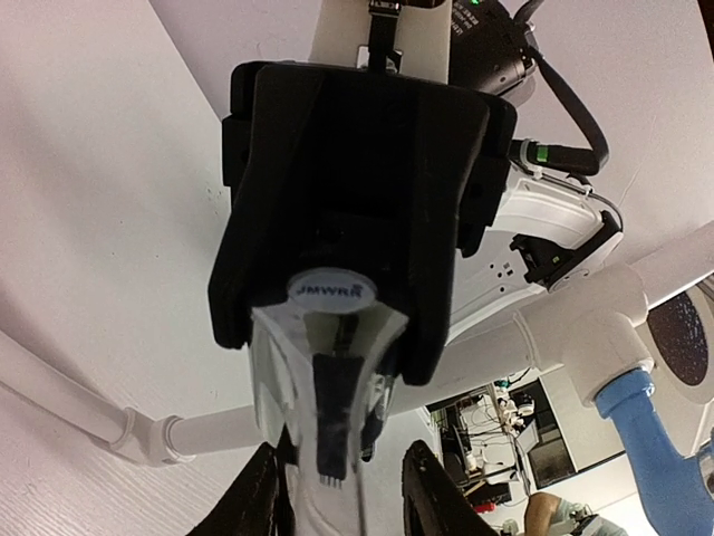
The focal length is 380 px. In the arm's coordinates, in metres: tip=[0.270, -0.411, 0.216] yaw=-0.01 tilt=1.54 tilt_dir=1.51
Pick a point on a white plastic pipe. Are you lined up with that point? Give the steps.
White plastic pipe: at (26, 373)
Spot straight below the gripper: (47, 501)
Error right in the picture ≈ -0.056 m
Error up in the picture ≈ 0.048 m
Picture right, in the arm's axes = (cos(yaw), sin(yaw)) = (cos(-0.01), sin(-0.01)) = (1.000, -0.010)
Picture up, in the arm's axes = (-sin(yaw), cos(yaw)) = (0.010, 1.000)
Move = error right × picture right + error up × picture up = -0.056 × (1.000, -0.010) + 0.048 × (0.010, 1.000) = (-0.056, 0.049) m
New position = tip + move = (0.270, -0.411) + (-0.056, 0.049) = (0.214, -0.362) m
Distance to move = √((-0.056)² + 0.049²) = 0.074 m
Lined up (within 0.02 m)? 0.074 ≥ 0.02, so no
